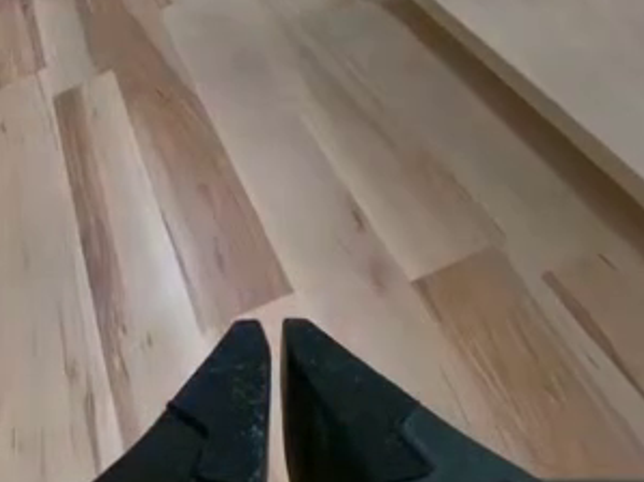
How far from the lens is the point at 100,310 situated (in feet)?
1.033

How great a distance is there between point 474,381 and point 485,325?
0.079 ft

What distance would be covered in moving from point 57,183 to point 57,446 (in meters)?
0.165

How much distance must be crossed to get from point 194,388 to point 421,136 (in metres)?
0.286

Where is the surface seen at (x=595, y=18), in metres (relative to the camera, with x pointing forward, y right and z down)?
(0.308, 0.111, -0.092)

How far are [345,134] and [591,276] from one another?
0.136m

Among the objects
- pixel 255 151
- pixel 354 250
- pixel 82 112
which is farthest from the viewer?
pixel 82 112

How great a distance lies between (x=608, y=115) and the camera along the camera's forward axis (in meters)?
0.271

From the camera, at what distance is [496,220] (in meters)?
0.307

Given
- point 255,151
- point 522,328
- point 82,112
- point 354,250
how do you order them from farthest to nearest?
1. point 82,112
2. point 255,151
3. point 354,250
4. point 522,328

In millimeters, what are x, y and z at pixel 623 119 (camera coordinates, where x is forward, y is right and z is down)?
(269, 106, -44)

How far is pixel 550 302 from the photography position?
278 millimetres

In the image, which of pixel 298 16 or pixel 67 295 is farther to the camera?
pixel 298 16

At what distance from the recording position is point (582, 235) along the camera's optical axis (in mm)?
295

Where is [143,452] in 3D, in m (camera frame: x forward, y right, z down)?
(0.063, -0.017, 0.020)

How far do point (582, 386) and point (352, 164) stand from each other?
5.72 inches

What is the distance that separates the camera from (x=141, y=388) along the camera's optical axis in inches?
11.20

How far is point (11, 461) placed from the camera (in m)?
0.272

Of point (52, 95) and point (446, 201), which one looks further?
point (52, 95)

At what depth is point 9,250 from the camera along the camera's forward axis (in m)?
0.353

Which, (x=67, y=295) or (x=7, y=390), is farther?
(x=67, y=295)

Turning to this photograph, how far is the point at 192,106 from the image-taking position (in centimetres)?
40.2

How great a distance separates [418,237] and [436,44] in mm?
136
